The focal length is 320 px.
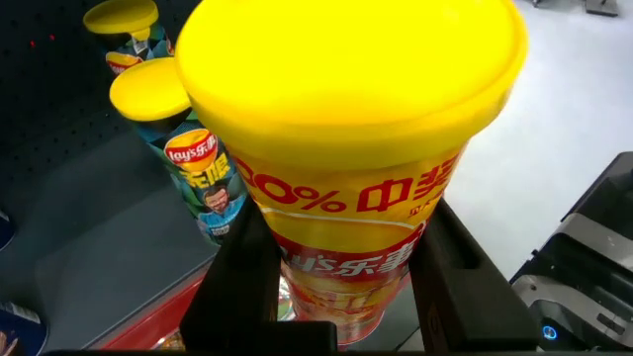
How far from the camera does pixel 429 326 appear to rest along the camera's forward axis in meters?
0.082

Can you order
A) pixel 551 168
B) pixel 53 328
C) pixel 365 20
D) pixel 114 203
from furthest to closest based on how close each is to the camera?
pixel 551 168, pixel 114 203, pixel 53 328, pixel 365 20

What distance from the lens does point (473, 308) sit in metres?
0.067

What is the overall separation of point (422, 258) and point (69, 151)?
55.5cm

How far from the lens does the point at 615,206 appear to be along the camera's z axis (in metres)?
0.491

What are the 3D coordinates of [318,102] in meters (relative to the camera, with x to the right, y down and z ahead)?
(0.001, -0.012, 0.048)

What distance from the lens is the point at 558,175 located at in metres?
1.608

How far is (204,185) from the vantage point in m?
0.294

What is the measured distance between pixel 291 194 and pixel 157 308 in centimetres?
35.0

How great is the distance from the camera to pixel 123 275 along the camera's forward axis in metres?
0.366

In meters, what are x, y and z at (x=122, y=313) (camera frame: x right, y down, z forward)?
(-0.200, 0.135, 0.339)

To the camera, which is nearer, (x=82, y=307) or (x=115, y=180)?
(x=82, y=307)

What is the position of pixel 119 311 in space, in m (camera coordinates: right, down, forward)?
(-0.204, 0.133, 0.341)

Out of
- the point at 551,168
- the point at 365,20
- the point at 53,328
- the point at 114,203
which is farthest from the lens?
the point at 551,168

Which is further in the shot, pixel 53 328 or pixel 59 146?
pixel 59 146

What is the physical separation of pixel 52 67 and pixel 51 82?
0.065 ft

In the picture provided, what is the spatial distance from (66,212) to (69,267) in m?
0.088

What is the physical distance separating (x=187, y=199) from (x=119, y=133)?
28.1 cm

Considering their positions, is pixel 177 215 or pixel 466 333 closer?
pixel 466 333

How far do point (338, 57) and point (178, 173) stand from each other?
0.849ft

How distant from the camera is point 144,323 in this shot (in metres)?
0.339

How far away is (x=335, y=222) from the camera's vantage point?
0.065 meters

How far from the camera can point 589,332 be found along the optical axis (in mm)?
406
